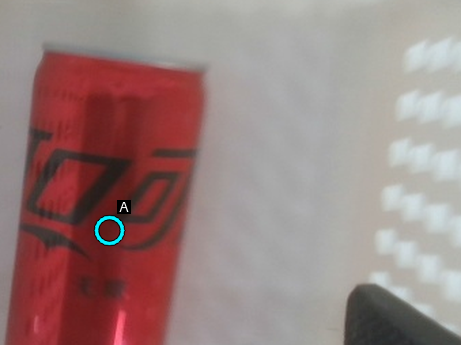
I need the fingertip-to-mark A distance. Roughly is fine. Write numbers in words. seventy-five millimetres
